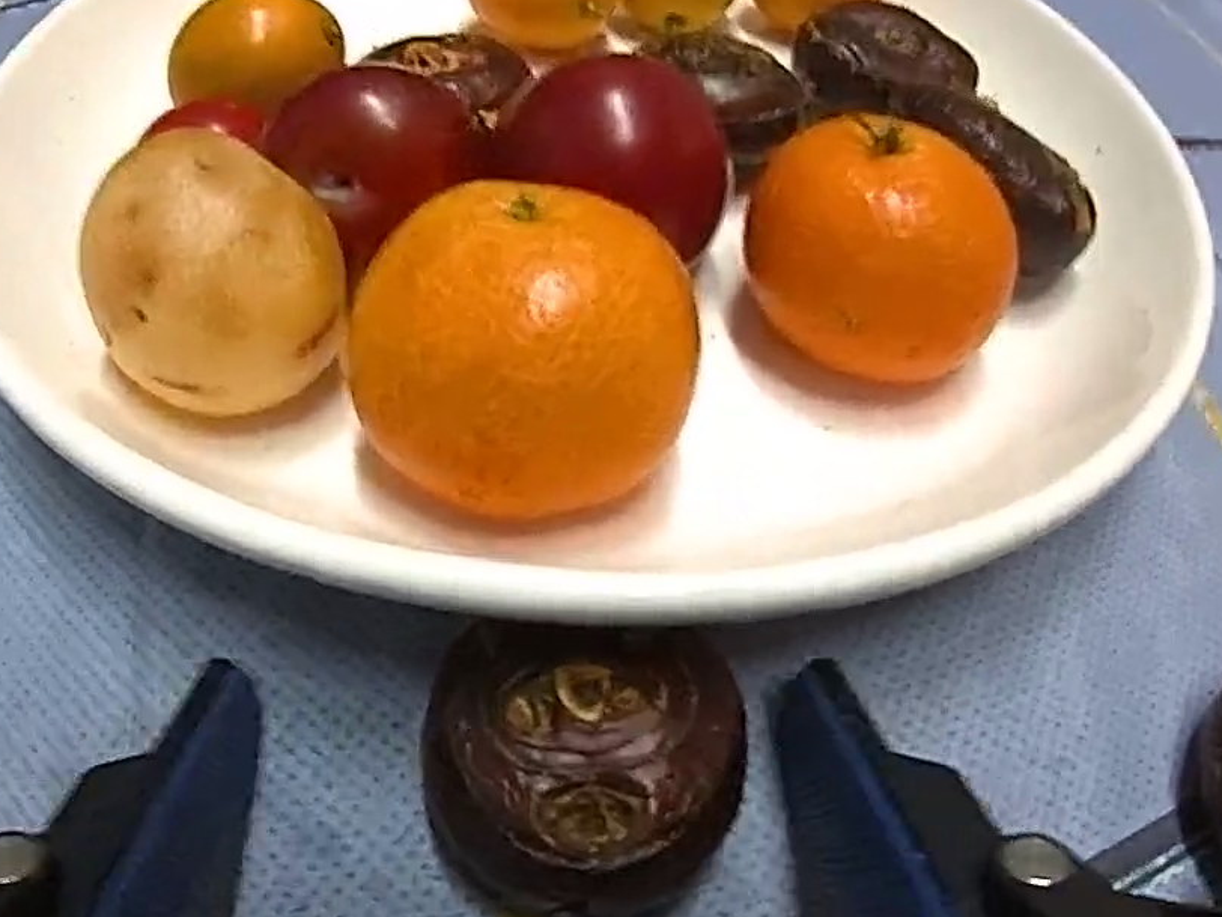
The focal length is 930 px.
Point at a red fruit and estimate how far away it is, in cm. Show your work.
Pixel: (626, 128)
Edges: (527, 95), (729, 186)
Size in pixels = √((729 − 527)² + (186 − 95)²) = 222 px
Real size ≈ 3.6 cm
Distance = focal length × real size ÷ size in pixels = 930 × 3.6 ÷ 222 = 15.1 cm
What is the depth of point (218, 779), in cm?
9.9
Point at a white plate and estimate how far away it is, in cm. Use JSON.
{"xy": [795, 494], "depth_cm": 13.4}
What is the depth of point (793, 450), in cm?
14.0
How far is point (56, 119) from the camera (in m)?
0.172
